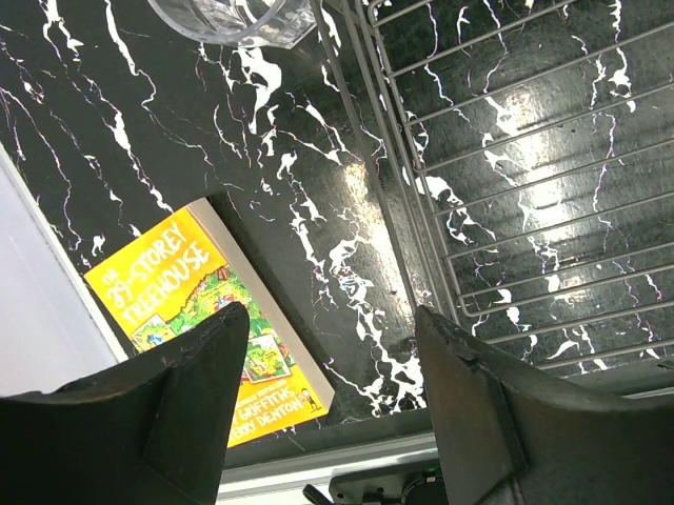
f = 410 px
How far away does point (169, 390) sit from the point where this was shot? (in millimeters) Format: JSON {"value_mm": 77}
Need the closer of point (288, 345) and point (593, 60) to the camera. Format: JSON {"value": "point (593, 60)"}
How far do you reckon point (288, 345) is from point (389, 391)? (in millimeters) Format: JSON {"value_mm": 96}
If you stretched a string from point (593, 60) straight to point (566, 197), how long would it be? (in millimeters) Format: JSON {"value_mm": 83}
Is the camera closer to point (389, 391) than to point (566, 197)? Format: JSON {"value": false}
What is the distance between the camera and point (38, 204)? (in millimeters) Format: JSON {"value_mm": 356}
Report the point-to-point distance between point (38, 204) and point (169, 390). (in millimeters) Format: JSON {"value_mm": 369}
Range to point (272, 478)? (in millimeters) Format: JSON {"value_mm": 408}
